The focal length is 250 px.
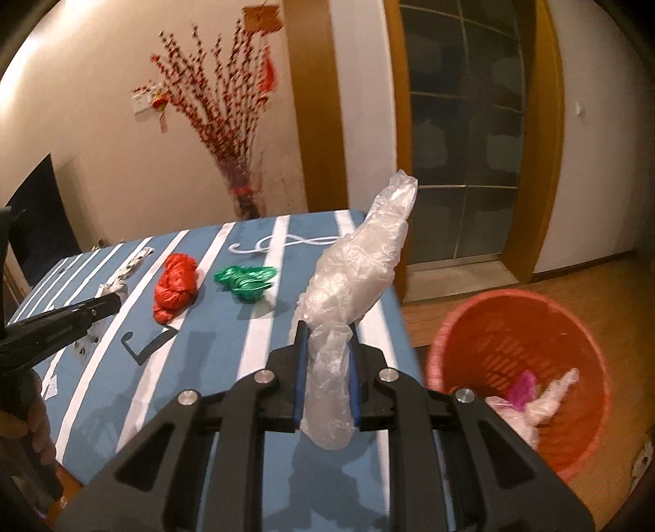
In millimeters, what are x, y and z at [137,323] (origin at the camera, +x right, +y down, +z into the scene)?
(-290, 87, 300)

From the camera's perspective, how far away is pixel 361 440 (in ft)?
0.56

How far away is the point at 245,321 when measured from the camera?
29.9cm

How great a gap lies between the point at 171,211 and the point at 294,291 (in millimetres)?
928

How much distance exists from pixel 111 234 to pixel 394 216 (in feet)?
4.77

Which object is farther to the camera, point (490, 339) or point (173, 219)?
point (173, 219)

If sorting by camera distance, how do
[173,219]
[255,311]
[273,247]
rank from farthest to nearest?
[173,219] → [273,247] → [255,311]

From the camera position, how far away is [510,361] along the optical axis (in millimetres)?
333

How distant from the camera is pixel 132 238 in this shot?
1.00 m

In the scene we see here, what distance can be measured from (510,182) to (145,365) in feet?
6.02

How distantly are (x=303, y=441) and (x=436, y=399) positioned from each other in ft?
0.52

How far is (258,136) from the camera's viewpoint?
80.7cm

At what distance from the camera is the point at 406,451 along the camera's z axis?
4.5 centimetres

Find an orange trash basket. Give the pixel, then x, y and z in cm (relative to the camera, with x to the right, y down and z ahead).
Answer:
[462, 335], at (19.2, 9.6, 30.8)

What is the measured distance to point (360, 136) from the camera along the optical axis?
83.3 cm

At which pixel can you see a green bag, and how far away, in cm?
(246, 282), 31.8 cm

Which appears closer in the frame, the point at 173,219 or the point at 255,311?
the point at 255,311

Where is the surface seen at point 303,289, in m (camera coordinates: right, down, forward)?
(-0.031, 0.031, 0.342)

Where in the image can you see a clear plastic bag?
(360, 265)

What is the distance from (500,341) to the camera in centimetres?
33.1

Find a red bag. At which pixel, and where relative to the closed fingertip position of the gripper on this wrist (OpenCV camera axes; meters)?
[176,287], offset (-0.210, -0.009, 0.179)
